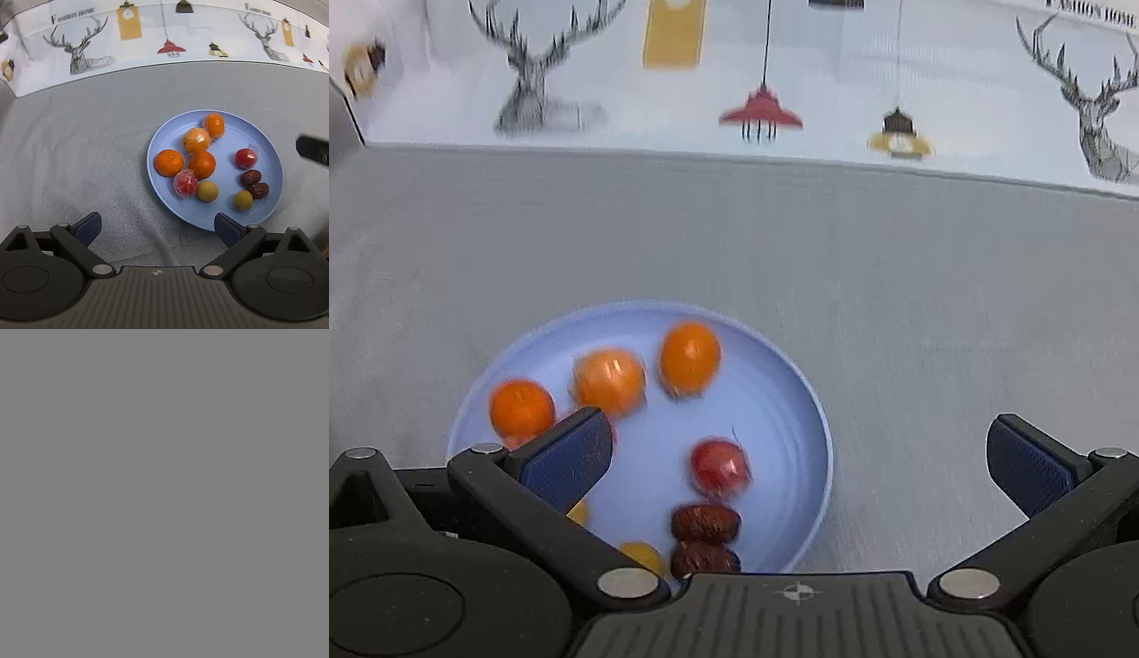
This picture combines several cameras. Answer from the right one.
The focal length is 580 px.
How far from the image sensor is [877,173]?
0.49m

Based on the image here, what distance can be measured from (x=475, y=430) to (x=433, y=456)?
33 millimetres

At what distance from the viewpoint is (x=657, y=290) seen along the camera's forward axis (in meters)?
0.39

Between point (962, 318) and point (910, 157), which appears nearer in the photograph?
point (962, 318)

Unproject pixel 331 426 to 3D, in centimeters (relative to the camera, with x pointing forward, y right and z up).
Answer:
(30.3, -25.9, -6.8)

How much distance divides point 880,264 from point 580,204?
0.25 metres

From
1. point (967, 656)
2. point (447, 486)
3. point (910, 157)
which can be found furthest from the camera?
point (910, 157)

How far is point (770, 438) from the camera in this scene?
1.010 ft

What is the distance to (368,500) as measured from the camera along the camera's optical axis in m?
0.08

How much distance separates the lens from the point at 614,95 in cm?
55.5

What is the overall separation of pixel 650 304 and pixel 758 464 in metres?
0.12

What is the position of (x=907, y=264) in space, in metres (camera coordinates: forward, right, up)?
(0.410, 0.127, 0.047)

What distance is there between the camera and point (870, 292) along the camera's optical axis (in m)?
0.39

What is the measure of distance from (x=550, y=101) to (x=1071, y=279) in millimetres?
527

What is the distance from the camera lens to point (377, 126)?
522 mm

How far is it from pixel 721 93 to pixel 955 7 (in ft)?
0.87

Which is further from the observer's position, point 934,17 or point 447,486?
point 934,17

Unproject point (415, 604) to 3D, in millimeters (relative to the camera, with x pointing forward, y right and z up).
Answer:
(52, -36, -31)

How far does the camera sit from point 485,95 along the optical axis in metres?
0.56

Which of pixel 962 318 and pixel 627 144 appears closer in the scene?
pixel 962 318

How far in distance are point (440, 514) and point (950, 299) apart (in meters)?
0.36

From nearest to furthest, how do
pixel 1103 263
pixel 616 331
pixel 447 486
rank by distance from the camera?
pixel 447 486, pixel 616 331, pixel 1103 263

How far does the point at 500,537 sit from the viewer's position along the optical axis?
0.07 metres
